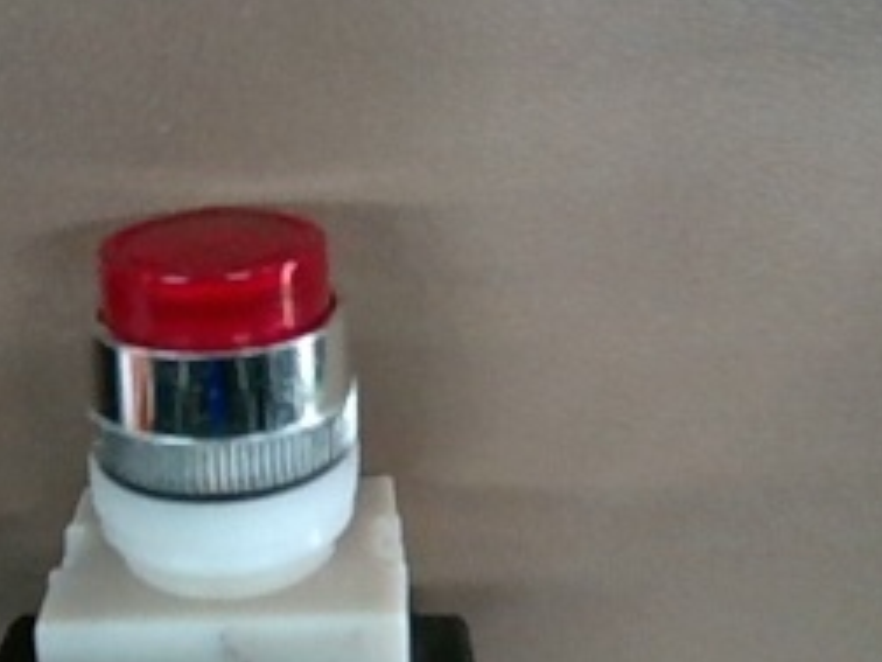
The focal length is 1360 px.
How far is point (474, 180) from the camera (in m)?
0.149
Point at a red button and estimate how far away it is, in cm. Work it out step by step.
Position in the image: (225, 278)
Edges: (103, 278), (327, 278)
Span in pixels = 327 − 103 = 224 px
Physical span ≈ 2.1 cm
Distance from the camera = focal length × physical span ÷ span in pixels = 1360 × 2.1 ÷ 224 = 12.8 cm
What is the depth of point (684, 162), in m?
0.149
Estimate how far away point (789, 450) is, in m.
0.158
